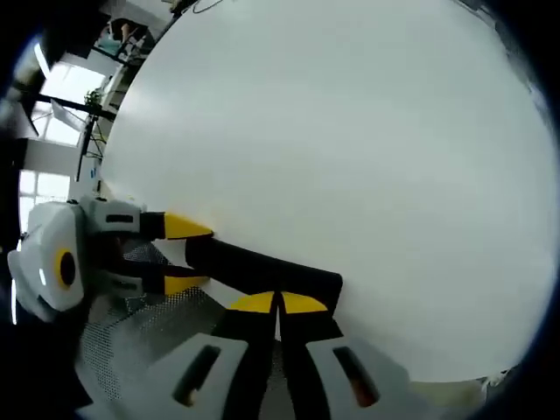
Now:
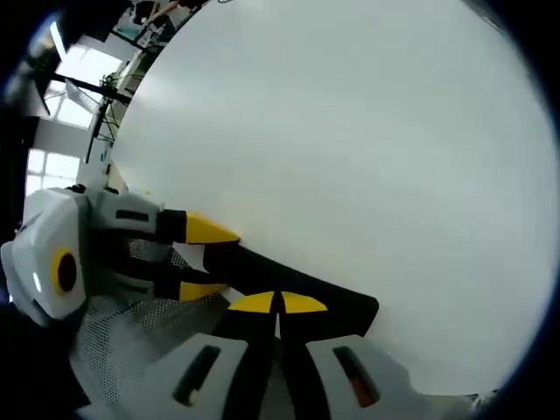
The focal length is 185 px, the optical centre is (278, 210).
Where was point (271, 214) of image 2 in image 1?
[243, 208]
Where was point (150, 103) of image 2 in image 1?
[134, 114]
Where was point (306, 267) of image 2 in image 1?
[278, 255]
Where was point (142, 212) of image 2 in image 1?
[127, 214]
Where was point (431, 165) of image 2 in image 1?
[394, 146]
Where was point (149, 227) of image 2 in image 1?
[134, 227]
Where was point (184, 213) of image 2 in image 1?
[163, 213]
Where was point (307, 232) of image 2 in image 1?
[276, 221]
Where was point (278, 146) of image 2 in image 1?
[246, 145]
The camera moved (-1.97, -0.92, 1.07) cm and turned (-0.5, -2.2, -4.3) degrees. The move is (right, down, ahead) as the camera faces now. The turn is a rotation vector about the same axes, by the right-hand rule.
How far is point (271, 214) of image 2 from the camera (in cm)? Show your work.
In image 1: (243, 208)
Lens distortion: small
Corrected for the turn = (243, 208) rotated by (0.5, 2.2, 4.3) degrees = (251, 204)
Disparity in x = 251 − 271 = -20 px
Pixels from centre = 251 − 278 = -27 px
Depth = (focal length × move right − pixels from centre × move ahead) / disparity = (185 × (-1.97) − (-27) × 1.07) / (-20) = (-364.45 − (-28.89)) / (-20) = -335.56 / (-20) = 16.8 cm
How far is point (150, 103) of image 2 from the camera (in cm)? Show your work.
In image 1: (134, 114)
Lens distortion: too large to triangulate
Depth ≈ 32.6 cm
